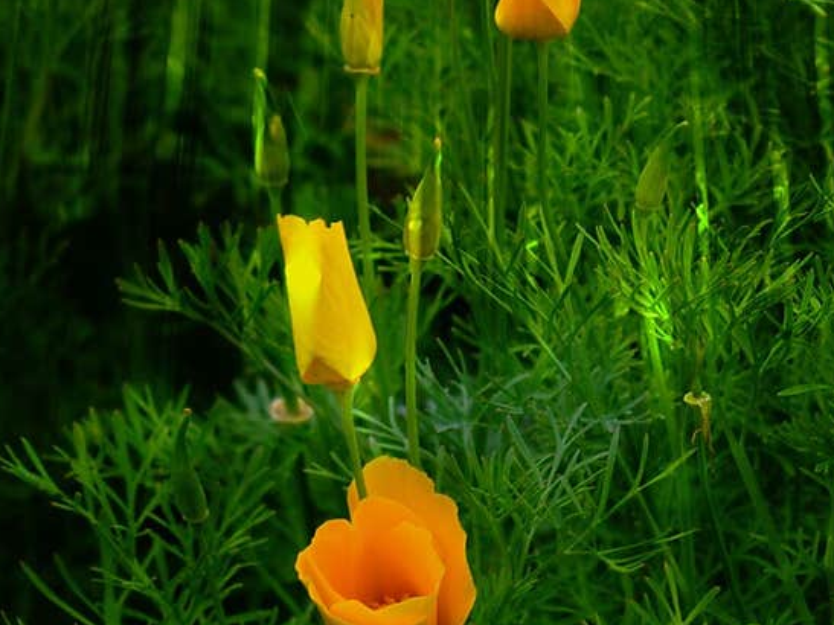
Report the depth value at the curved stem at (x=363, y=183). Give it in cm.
approx. 48.2 centimetres
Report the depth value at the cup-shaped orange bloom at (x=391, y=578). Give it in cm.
approx. 44.7 centimetres
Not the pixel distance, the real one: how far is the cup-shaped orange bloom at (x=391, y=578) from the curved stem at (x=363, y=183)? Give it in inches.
approx. 3.4 inches
